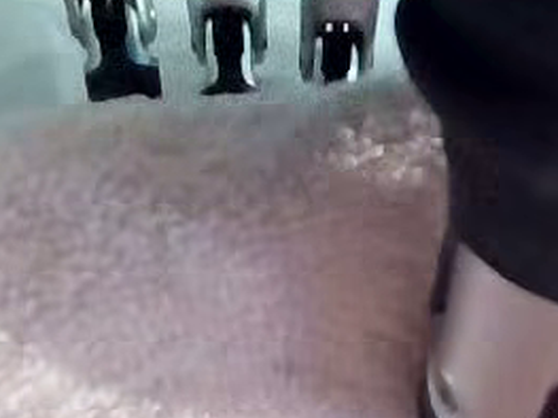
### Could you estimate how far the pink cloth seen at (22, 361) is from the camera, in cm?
10.8 cm

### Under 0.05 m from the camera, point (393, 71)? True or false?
false

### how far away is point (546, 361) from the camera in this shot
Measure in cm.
8.2 cm

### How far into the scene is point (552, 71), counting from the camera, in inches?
2.4 in

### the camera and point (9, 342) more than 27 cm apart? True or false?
false

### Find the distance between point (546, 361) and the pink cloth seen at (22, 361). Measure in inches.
3.1 in

